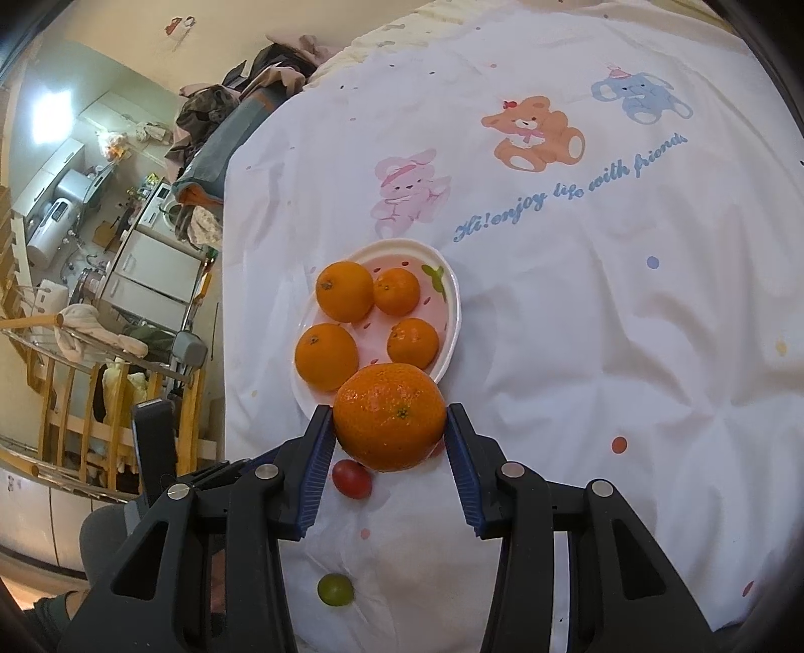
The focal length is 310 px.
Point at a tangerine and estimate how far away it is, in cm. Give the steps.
Location: (389, 411)
Edges: (333, 417), (445, 417)
Size in pixels = 445 − 333 = 112 px
Physical size ≈ 4.1 cm
Depth = focal length × physical size ÷ size in pixels = 310 × 4.1 ÷ 112 = 11.3 cm
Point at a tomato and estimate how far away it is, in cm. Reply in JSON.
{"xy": [336, 590], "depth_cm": 18.8}
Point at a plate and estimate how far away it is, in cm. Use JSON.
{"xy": [439, 305], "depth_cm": 26.9}
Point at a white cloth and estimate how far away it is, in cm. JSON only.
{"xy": [637, 309], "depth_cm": 16.3}
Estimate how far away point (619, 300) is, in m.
0.17
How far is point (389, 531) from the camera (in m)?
0.21
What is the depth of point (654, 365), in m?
0.14
